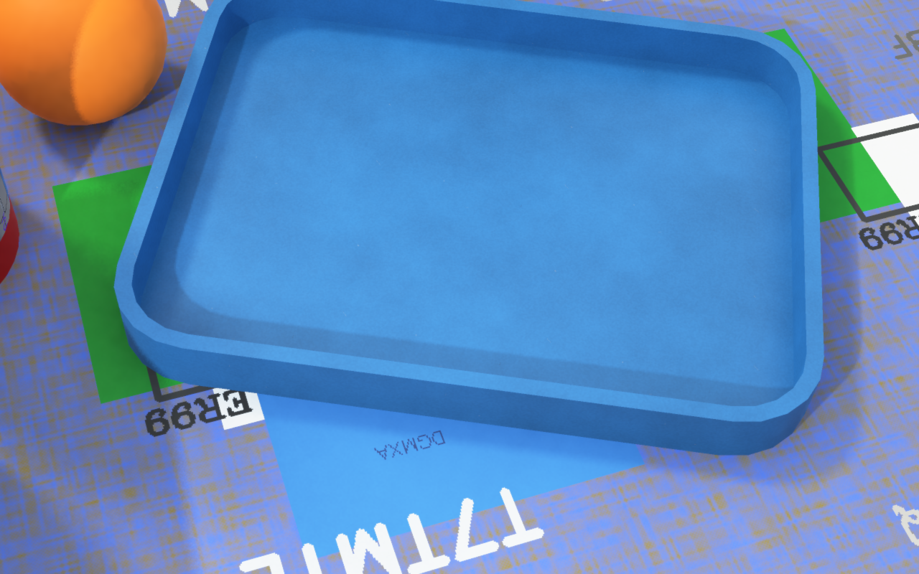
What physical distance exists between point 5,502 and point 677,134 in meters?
0.259

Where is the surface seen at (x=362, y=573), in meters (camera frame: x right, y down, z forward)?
(-0.028, 0.082, 0.402)

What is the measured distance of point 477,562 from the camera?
406mm

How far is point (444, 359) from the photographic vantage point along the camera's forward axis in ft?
1.458

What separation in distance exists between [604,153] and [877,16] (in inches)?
5.45

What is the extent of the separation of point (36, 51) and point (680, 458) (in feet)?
0.800

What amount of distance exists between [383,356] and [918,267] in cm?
18.5

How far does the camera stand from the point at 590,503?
16.50 inches

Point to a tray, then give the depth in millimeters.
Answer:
(489, 219), 479 millimeters

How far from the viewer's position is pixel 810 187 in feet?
1.548

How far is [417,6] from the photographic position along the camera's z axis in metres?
0.523

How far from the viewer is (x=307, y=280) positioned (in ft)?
1.511

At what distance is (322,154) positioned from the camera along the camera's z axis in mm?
494

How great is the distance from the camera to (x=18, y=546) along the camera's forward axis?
403 mm

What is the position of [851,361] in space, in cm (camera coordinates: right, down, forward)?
(12.6, 2.4, 45.4)

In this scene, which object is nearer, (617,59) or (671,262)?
(671,262)

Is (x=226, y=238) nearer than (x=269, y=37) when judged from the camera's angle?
Yes
